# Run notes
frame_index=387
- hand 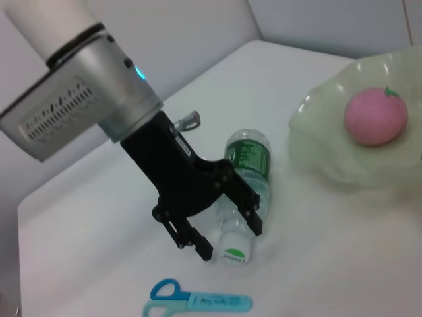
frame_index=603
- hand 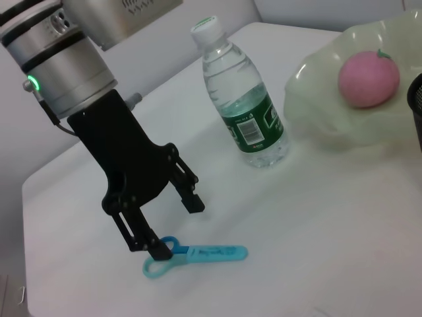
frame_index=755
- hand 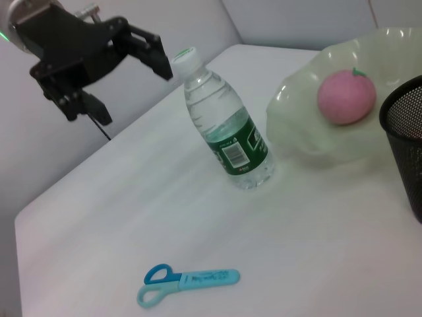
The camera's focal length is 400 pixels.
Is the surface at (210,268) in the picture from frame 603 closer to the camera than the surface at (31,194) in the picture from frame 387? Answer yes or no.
Yes.

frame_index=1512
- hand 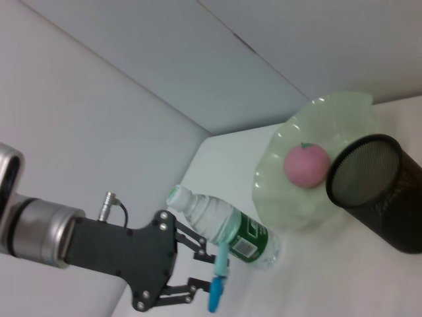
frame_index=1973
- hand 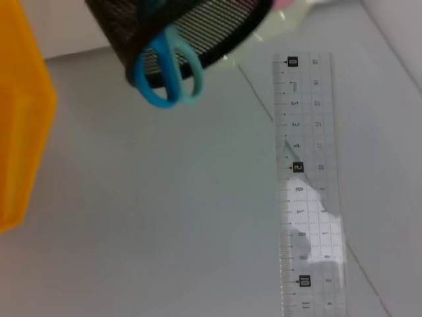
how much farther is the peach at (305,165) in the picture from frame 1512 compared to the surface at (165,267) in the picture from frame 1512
15.1cm.

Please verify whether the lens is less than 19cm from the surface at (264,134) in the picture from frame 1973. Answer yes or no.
No.

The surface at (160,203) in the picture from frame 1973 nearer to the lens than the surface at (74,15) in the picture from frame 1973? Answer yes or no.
No.

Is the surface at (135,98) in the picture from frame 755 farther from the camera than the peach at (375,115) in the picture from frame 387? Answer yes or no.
Yes.

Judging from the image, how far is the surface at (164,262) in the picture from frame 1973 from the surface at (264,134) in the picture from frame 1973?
20.0cm.

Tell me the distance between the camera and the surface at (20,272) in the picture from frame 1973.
27.8cm.

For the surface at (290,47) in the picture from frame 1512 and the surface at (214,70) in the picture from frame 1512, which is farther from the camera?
The surface at (214,70) in the picture from frame 1512.

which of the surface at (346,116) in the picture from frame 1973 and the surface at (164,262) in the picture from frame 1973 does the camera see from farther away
The surface at (346,116) in the picture from frame 1973.

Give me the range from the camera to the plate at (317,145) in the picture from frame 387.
46.3cm.

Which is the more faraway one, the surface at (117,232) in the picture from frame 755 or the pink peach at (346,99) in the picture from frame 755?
The surface at (117,232) in the picture from frame 755.

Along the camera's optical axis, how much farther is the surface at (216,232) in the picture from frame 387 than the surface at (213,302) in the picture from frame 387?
8.2cm.

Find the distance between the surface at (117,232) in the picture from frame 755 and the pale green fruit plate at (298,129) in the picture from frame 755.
28.7cm.

